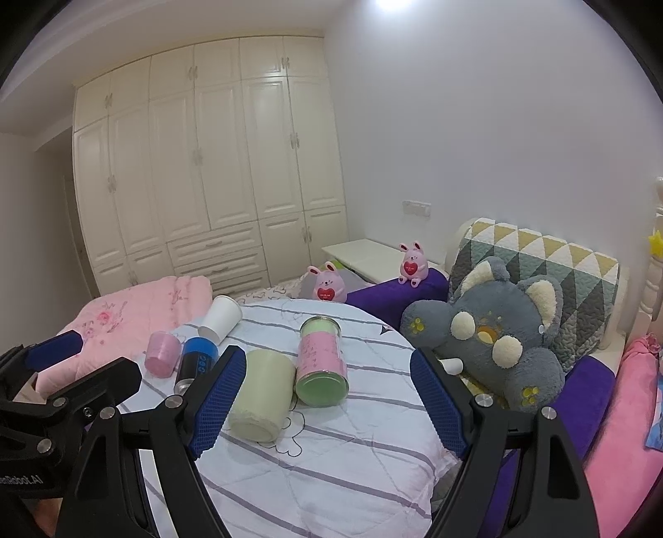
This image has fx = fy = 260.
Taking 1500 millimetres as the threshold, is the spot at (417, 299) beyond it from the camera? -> No
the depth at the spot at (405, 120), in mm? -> 1208 millimetres
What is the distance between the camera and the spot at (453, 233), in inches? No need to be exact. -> 46 inches
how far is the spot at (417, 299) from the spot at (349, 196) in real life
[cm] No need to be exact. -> 147 centimetres
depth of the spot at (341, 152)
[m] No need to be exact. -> 2.00 metres
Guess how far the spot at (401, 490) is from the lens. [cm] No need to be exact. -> 19 centimetres
